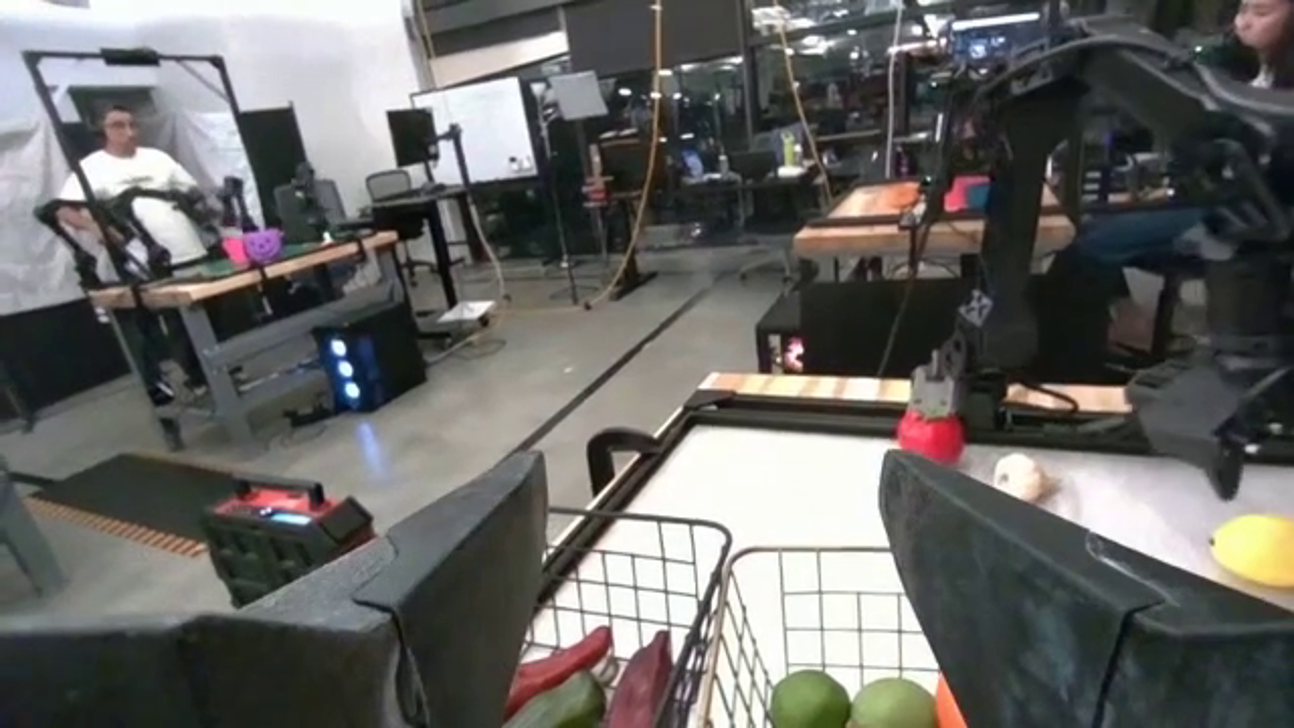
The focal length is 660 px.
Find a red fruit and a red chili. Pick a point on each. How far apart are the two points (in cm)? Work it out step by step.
Red fruit: pixel (933, 437), depth ≈ 69.8 cm
Red chili: pixel (540, 674), depth ≈ 47.0 cm
Offset across the image ≈ 40.7 cm
Depth offset = 69.8 − 47.0 = 22.8 cm
Straight-line distance = √(offset across the image² + depth offset²) = √(40.7² + 22.8²) = 46.7 cm
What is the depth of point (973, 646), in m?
0.080
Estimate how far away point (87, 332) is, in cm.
382.3
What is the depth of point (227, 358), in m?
2.931
